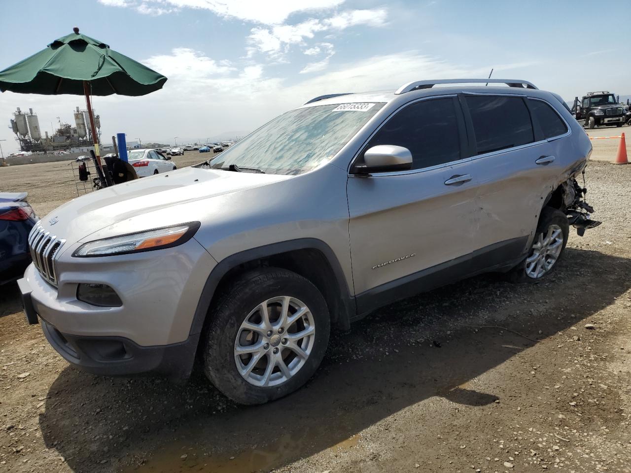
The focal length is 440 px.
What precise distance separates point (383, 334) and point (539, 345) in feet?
3.77

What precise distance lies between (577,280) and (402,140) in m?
2.65

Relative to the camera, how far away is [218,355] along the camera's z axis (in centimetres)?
240

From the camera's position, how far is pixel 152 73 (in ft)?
20.8

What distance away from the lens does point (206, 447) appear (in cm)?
236

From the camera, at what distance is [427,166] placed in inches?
127

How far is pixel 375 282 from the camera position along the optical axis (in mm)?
2980

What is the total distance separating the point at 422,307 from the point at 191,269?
7.82ft

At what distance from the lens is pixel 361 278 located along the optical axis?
2891mm

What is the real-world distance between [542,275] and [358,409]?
2818mm

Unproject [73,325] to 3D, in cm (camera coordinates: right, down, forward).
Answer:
(-124, 46, 226)

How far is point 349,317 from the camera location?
2910mm

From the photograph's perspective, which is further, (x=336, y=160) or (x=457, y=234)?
(x=457, y=234)

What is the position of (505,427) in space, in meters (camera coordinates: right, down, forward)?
(1.04, 1.05, 2.41)

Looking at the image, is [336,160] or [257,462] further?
[336,160]

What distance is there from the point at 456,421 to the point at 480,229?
1.62 metres

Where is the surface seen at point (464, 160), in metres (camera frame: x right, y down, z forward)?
(1.16, -0.59, 3.41)

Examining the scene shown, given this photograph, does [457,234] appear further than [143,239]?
Yes

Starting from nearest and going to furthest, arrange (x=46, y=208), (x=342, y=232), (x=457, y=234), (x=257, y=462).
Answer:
(x=257, y=462) → (x=342, y=232) → (x=457, y=234) → (x=46, y=208)

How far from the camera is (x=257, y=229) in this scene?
7.98 ft

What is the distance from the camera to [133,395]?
9.47ft

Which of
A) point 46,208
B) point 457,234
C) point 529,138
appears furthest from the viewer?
point 46,208

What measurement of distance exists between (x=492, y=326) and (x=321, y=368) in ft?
4.98
